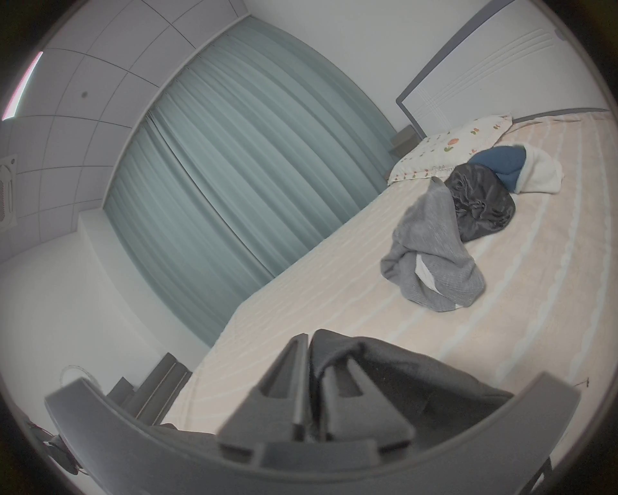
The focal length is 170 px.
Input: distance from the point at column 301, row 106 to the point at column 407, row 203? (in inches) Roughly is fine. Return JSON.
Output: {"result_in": 49}
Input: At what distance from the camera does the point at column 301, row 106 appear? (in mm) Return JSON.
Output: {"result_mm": 1147}
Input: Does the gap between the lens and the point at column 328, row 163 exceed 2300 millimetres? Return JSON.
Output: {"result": false}
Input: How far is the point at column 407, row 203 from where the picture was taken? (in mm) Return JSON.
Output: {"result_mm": 602}
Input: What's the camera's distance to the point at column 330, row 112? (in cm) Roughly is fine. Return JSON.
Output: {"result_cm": 117}
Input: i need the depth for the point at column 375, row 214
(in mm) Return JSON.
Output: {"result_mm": 793}
